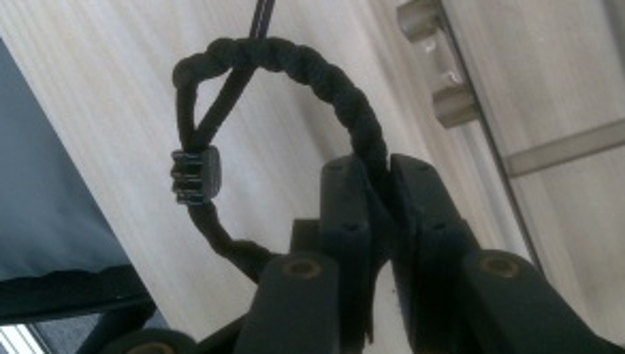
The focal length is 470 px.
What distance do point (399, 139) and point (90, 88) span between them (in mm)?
117

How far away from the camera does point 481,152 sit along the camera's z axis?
0.520ft

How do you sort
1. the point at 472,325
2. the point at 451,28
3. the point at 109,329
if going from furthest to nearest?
the point at 109,329
the point at 451,28
the point at 472,325

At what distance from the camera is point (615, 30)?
14.0 centimetres

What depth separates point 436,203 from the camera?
0.265ft

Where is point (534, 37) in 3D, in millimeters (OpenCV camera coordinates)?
(72, -45, 145)

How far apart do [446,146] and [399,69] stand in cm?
3.1

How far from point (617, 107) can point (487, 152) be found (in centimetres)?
4.3

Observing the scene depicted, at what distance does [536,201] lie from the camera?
160 millimetres

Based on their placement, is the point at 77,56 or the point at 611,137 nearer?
the point at 611,137

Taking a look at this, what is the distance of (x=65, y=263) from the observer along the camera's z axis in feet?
0.950

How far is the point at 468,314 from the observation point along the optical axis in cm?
6.6

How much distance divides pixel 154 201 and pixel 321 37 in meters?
0.091

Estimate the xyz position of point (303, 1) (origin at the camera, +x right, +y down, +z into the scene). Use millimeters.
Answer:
(-3, -59, 154)

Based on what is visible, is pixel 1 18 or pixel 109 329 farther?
pixel 109 329

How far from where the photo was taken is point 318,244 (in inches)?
3.12

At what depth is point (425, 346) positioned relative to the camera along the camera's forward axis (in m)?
0.079

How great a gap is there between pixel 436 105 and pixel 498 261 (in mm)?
61

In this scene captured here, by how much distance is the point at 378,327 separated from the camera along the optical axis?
18.2 cm

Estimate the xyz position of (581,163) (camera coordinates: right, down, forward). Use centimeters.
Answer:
(9.1, -0.5, 15.3)

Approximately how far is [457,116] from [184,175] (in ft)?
0.231

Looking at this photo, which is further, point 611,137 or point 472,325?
point 611,137

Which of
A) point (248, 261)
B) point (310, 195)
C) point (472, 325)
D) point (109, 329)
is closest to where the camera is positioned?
point (472, 325)
